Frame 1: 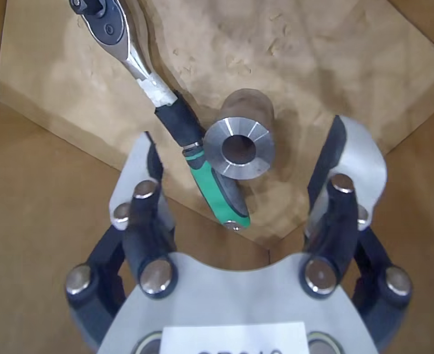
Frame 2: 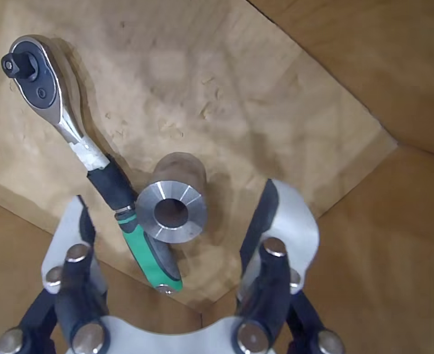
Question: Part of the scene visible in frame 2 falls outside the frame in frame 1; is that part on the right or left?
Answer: right

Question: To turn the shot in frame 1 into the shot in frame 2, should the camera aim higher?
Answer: yes

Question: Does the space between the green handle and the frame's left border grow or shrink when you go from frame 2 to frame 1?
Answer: grow

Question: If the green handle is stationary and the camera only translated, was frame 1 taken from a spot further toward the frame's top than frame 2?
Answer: no

